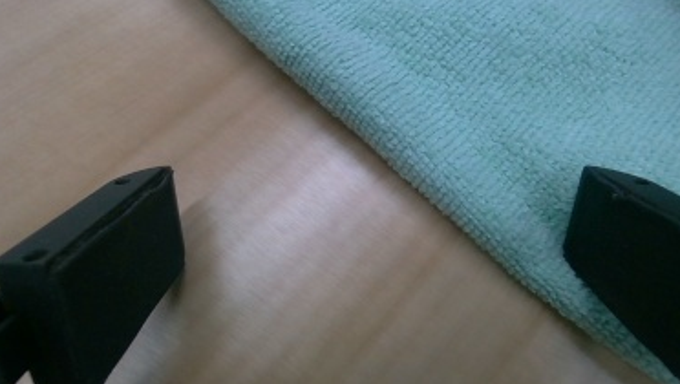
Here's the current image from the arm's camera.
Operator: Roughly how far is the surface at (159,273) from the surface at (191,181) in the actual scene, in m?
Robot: 0.031 metres
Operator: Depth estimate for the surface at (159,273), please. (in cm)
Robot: 7.8 centimetres
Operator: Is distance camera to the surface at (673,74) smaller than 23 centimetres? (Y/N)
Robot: Y
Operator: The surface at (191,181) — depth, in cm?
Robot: 10.3 centimetres
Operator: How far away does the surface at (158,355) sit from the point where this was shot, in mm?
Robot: 89 millimetres
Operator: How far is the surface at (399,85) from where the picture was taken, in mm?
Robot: 97 millimetres
